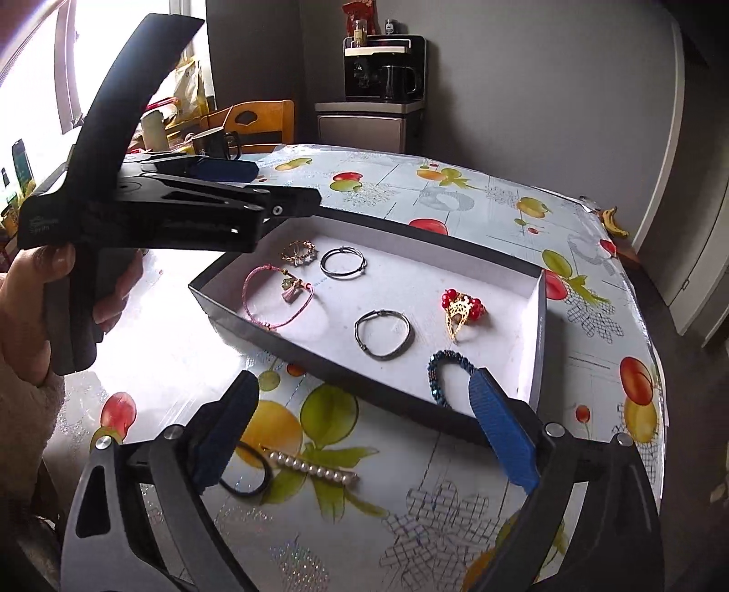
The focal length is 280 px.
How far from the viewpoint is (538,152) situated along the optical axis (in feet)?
3.238

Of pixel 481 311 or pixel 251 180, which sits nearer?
pixel 251 180

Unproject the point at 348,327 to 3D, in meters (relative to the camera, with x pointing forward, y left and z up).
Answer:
(0.238, 0.010, -0.024)

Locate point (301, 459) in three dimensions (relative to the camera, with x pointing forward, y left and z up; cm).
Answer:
(16.3, 4.0, -10.7)

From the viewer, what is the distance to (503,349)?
0.706 ft

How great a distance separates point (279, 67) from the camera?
1020mm

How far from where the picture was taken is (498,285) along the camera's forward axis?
0.264m

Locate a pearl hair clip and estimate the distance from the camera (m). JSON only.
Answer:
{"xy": [313, 468], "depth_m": 0.155}

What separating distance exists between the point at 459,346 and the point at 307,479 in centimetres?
15.5

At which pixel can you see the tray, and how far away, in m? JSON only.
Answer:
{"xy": [539, 327], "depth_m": 0.190}

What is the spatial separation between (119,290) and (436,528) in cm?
23.6

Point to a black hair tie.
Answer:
(246, 479)

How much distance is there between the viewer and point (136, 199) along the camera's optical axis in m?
0.075

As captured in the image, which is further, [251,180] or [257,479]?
[251,180]

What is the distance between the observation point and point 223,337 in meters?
0.237

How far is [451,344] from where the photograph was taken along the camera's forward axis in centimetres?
22.1

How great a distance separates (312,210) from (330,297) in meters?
0.112

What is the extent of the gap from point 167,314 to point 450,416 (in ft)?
0.961

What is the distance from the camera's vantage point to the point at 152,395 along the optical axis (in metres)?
0.190

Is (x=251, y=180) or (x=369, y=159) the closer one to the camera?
(x=251, y=180)
